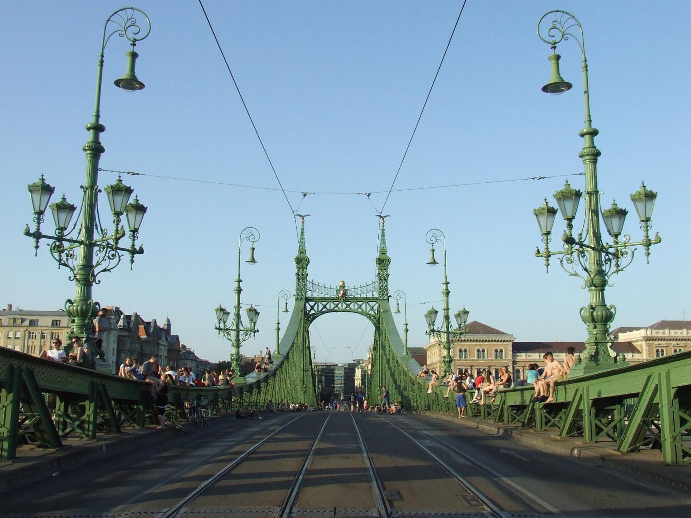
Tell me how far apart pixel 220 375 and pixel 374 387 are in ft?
96.7

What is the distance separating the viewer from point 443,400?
2856 cm

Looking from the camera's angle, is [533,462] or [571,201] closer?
[533,462]

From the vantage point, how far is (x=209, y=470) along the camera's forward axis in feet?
33.2

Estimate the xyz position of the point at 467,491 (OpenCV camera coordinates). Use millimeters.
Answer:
(1394, 2662, 8327)

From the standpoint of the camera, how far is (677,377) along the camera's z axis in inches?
359

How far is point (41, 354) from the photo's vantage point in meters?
12.5

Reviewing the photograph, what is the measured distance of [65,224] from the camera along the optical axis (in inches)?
564

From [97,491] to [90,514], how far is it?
1352mm

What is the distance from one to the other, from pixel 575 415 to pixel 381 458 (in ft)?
13.4

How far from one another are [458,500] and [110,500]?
369cm

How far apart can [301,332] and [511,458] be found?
145 ft

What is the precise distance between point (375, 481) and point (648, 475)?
3413 mm

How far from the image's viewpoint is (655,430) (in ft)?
41.4

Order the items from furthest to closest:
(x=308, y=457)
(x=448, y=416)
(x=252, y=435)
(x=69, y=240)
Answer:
(x=448, y=416), (x=252, y=435), (x=69, y=240), (x=308, y=457)

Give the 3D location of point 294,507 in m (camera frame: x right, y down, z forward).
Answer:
(-0.51, 2.51, 7.38)

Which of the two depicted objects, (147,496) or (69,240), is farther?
(69,240)

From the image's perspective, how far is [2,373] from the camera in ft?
30.0

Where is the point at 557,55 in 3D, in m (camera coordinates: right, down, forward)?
(4.48, -4.30, 15.38)

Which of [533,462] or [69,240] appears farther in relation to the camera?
[69,240]

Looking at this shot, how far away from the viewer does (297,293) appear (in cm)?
5759

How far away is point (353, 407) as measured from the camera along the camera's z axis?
61.7 m

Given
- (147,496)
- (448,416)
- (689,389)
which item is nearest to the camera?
(147,496)
